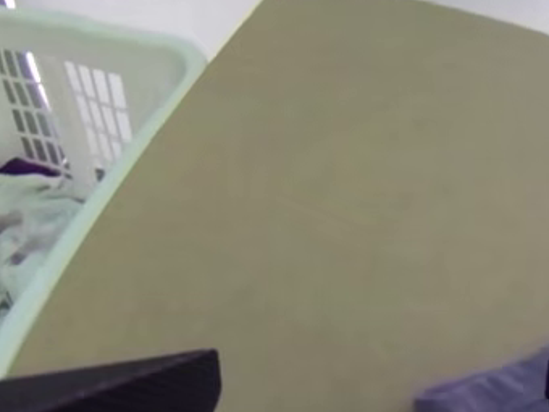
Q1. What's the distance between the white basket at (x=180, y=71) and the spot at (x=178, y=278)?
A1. 19.9 cm.

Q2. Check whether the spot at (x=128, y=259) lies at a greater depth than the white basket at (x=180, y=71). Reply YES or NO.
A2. NO.

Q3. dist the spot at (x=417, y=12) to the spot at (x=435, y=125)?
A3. 13.4 cm.

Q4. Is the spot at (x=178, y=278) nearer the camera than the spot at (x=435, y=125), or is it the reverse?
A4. The spot at (x=178, y=278).

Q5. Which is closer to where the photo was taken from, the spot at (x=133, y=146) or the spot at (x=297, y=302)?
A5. The spot at (x=297, y=302).

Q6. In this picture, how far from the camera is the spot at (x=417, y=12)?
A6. 42.3 cm.

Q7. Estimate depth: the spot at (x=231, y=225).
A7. 31.0 cm.

